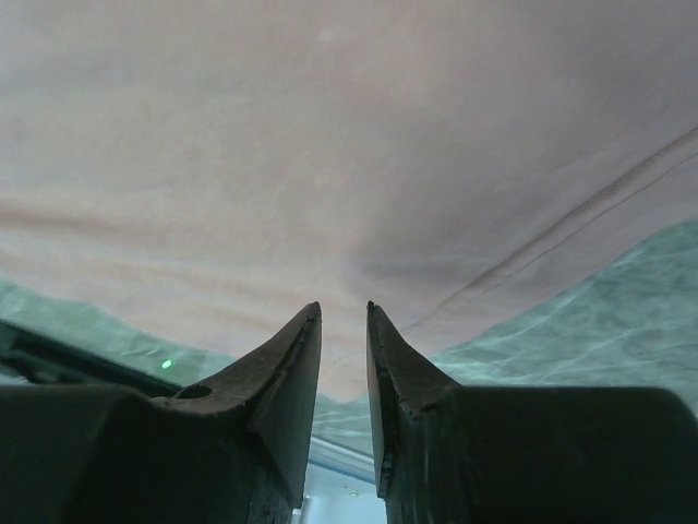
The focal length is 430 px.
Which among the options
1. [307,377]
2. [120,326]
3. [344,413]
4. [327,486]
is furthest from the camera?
[327,486]

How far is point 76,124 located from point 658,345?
0.755 ft

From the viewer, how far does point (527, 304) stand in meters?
0.168

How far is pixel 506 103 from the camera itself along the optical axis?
0.339 ft

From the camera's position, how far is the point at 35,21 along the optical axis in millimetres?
107

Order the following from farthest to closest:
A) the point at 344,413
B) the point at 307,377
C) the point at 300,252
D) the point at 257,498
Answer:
1. the point at 344,413
2. the point at 300,252
3. the point at 307,377
4. the point at 257,498

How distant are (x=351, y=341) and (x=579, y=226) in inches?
4.81

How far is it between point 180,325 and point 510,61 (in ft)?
0.692

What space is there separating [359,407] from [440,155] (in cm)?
21.9

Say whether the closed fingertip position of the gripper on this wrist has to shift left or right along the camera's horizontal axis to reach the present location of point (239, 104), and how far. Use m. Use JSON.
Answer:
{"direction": "left", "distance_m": 0.027}

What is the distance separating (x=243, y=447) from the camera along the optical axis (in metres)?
0.064

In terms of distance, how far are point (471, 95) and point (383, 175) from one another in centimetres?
3.5

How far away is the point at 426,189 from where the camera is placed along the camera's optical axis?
129 mm

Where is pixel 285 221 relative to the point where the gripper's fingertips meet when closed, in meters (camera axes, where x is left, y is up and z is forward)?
(0.020, 0.032, 0.004)

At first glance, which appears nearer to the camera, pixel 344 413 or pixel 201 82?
pixel 201 82

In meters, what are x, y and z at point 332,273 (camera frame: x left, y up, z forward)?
(0.010, -0.006, 0.173)

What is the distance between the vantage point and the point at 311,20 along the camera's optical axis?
0.096m

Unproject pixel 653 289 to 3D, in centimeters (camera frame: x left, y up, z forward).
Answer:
(-10.4, -1.1, 14.9)

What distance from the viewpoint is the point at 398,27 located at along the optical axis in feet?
0.307

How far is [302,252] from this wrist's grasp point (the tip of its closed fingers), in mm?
31

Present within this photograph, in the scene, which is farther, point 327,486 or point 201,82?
point 327,486

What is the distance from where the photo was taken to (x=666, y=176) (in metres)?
0.113

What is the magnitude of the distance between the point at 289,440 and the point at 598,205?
107mm

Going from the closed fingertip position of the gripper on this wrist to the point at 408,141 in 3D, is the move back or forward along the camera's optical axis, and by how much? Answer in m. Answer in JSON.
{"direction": "back", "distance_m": 0.033}

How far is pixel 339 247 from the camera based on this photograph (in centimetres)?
15.9

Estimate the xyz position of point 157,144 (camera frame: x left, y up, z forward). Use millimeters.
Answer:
(63, 36, 134)
